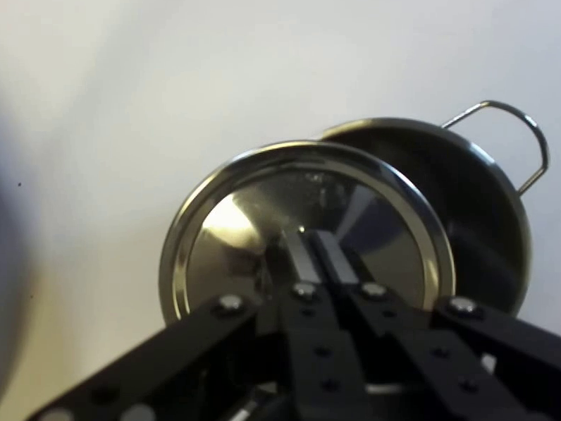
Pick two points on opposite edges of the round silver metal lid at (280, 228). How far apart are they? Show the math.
True size ≈ 9.4 cm
Edge pixels: (167, 234), (439, 221)
Size in the image = √((439 - 167)² + (234 - 221)²) = 272 px
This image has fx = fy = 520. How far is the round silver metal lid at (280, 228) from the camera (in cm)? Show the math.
Distance = focal length × true size / size in the image = 520 × 9.4 / 272 = 18.0 cm
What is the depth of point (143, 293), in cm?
26.1
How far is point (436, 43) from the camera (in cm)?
22.8
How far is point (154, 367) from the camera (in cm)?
9.8
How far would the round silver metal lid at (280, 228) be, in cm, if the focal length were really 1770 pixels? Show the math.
Distance = focal length × true size / size in the image = 1770 × 9.4 / 272 = 61.2 cm
